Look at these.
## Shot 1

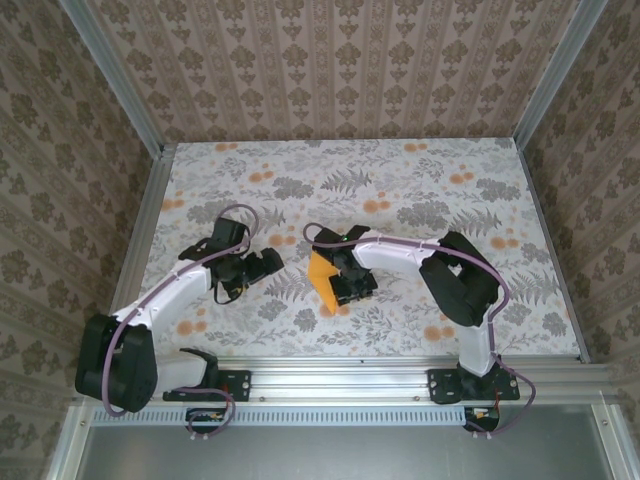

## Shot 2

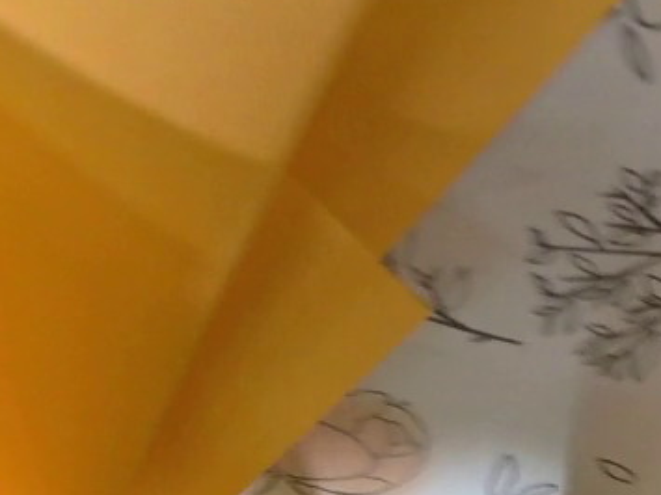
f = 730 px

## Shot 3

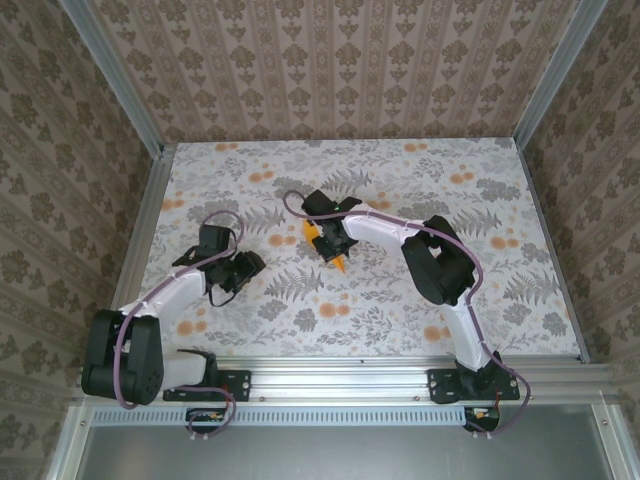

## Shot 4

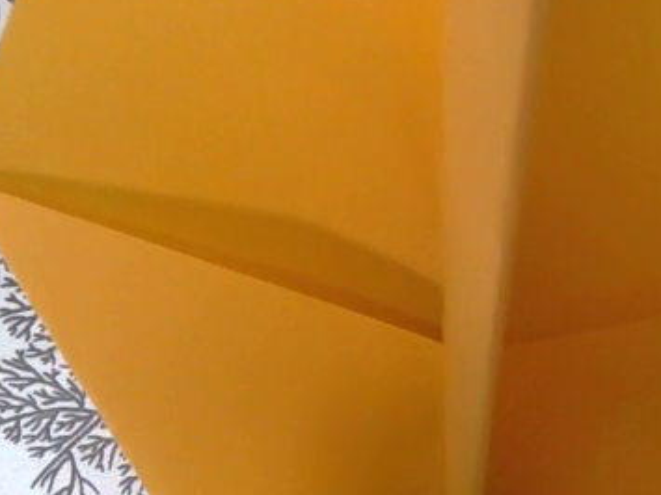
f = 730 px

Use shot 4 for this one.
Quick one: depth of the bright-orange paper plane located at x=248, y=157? 8.4 cm
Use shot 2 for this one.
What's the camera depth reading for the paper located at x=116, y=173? 7.2 cm
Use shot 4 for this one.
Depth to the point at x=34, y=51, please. 8.6 cm
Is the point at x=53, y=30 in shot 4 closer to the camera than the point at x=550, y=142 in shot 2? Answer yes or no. No
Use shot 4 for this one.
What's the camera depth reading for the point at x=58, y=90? 8.6 cm
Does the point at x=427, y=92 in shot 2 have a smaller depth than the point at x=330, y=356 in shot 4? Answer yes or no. Yes
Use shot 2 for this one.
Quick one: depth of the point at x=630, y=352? 7.3 cm
